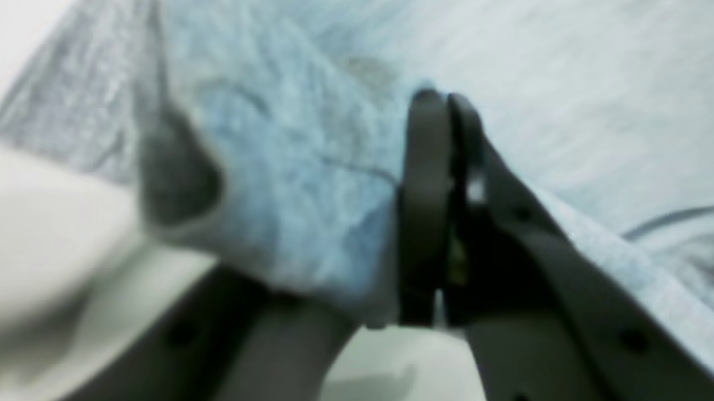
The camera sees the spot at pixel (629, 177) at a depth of 26.8 centimetres.
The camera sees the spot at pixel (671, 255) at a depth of 31.5 centimetres.
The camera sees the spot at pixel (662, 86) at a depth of 25.7 centimetres.
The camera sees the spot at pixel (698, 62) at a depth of 26.7 centimetres.
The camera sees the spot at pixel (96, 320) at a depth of 17.0 centimetres.
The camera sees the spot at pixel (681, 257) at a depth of 32.2 centimetres.
